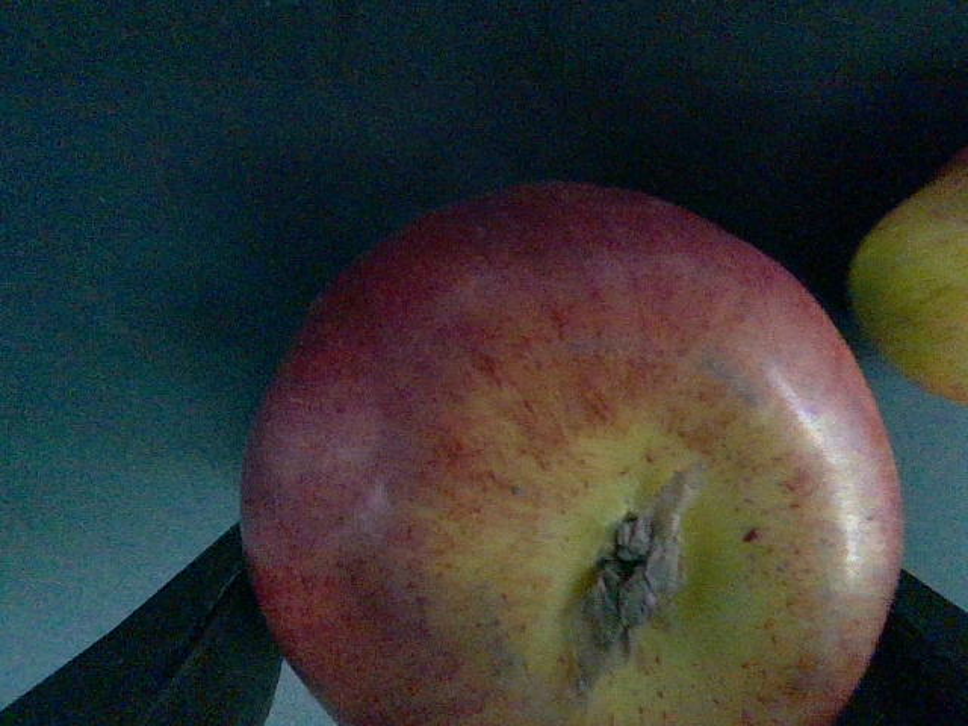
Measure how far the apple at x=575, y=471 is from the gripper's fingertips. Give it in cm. 4.6 cm
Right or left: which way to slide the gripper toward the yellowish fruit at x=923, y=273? Right
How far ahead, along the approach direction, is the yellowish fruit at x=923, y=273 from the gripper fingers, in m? 0.020 m
